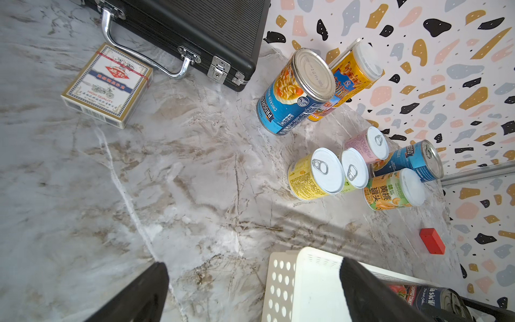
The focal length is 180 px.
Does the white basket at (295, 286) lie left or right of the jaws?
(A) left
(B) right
B

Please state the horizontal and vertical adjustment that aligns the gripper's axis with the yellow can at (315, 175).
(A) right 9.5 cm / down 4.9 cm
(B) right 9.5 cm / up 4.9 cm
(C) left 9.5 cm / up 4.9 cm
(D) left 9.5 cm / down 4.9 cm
A

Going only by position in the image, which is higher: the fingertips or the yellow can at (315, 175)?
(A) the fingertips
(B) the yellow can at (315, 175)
B

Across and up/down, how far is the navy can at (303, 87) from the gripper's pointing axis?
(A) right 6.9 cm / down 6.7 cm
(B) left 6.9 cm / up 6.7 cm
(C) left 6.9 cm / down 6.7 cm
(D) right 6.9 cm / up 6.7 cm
D

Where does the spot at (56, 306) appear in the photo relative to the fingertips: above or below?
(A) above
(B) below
B

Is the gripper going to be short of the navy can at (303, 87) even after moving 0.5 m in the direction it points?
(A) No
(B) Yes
A

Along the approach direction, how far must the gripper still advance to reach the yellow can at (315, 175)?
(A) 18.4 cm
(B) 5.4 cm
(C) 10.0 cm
A

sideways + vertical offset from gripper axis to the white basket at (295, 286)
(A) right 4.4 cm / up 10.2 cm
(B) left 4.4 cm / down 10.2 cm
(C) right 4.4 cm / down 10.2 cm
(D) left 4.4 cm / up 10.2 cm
C

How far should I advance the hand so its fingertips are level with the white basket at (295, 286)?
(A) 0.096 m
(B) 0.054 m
B

